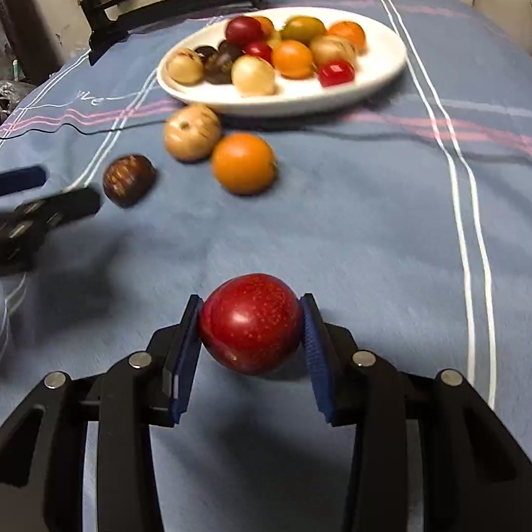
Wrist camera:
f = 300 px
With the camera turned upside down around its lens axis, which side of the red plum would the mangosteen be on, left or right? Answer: right
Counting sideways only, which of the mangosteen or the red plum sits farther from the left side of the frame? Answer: the red plum
